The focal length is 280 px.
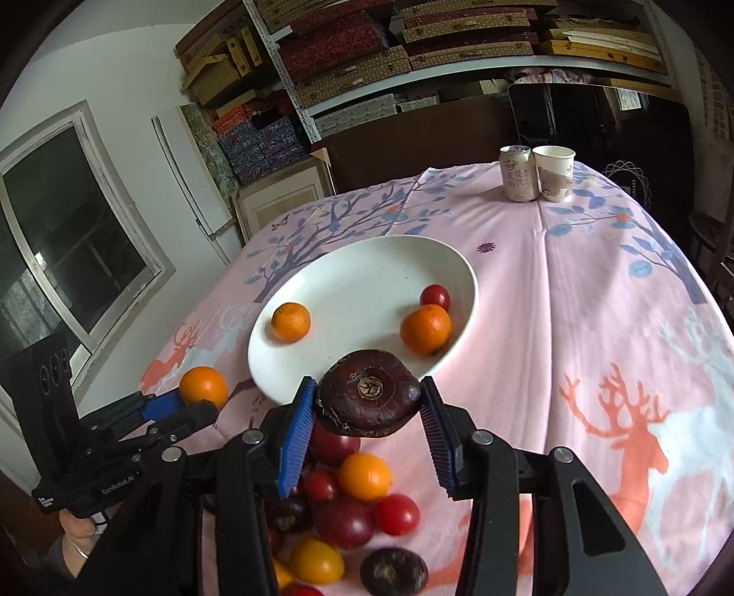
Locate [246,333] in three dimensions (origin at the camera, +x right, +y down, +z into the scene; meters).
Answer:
(-0.183, 0.030, 0.392)

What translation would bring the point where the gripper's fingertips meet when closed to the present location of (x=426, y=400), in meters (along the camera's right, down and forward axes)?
(0.022, -0.001, -0.021)

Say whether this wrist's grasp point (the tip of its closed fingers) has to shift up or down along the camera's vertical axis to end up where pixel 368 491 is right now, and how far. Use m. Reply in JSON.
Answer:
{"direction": "down", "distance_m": 0.081}

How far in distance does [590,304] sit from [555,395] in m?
0.108

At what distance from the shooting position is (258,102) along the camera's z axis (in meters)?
1.271

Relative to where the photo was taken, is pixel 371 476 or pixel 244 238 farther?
pixel 244 238

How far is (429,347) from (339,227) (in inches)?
16.14

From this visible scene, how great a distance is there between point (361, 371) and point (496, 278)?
0.238m

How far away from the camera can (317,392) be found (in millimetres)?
113

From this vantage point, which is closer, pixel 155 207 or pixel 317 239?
pixel 317 239

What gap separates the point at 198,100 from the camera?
109.6cm

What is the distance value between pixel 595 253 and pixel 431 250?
8.23 inches

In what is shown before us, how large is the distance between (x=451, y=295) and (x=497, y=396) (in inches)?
4.62

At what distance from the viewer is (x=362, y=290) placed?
355 millimetres

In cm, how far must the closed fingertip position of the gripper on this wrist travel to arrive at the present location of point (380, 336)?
16.1

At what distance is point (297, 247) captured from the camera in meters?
0.558

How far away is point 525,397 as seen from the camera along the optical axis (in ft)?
0.615

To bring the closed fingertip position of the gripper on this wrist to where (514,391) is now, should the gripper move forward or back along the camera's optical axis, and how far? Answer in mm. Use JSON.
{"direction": "forward", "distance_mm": 66}

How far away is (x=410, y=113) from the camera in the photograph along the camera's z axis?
972 millimetres

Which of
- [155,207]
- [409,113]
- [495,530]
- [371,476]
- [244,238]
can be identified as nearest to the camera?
[495,530]

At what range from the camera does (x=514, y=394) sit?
194 mm

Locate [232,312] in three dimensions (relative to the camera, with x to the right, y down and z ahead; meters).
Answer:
(-0.238, -0.001, 0.451)

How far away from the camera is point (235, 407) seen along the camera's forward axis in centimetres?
29.1

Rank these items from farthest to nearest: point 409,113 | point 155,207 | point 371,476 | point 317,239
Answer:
point 155,207
point 409,113
point 317,239
point 371,476

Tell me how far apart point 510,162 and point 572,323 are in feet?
0.973

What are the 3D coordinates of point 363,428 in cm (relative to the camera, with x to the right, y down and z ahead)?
(-0.2, 4.5, 10.3)

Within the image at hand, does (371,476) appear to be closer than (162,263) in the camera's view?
Yes
